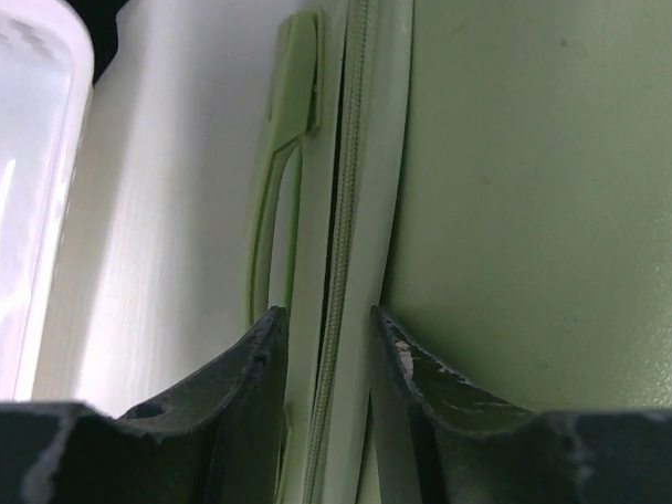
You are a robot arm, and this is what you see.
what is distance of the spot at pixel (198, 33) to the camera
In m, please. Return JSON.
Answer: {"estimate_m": 0.244}
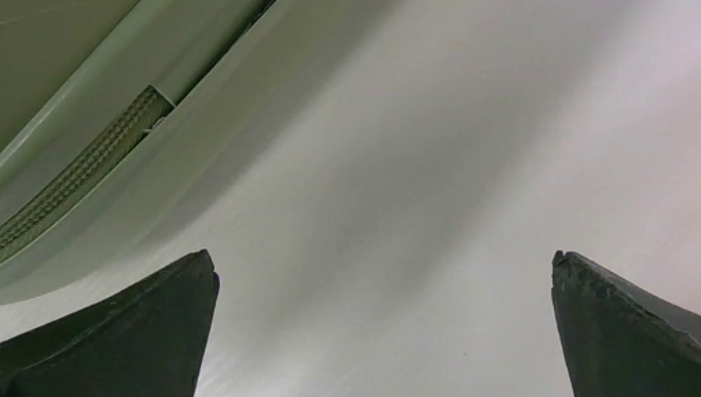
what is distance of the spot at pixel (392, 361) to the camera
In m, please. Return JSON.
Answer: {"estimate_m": 0.240}
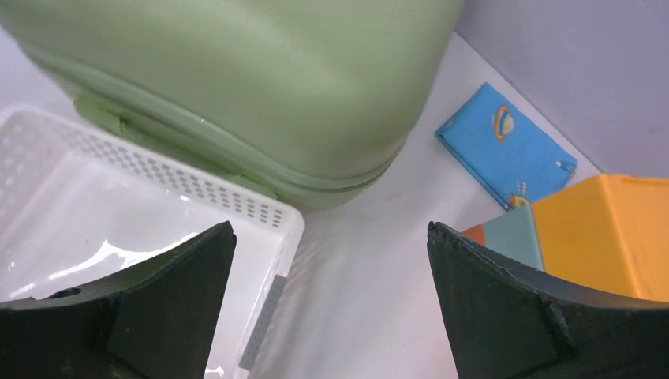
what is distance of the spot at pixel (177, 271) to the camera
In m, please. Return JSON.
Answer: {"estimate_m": 0.095}
